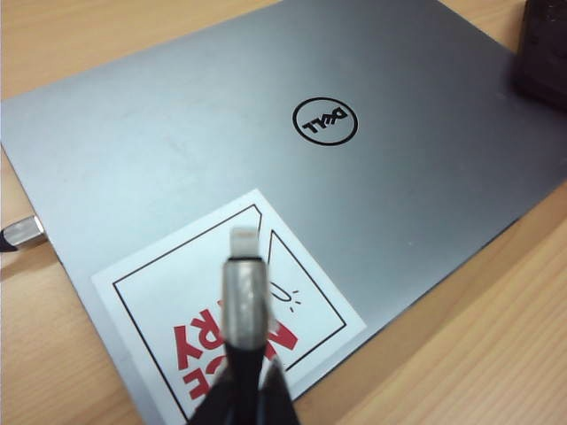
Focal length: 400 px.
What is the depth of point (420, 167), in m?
0.23
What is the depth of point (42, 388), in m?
0.18
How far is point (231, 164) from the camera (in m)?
0.22
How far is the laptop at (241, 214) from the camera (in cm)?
24.0
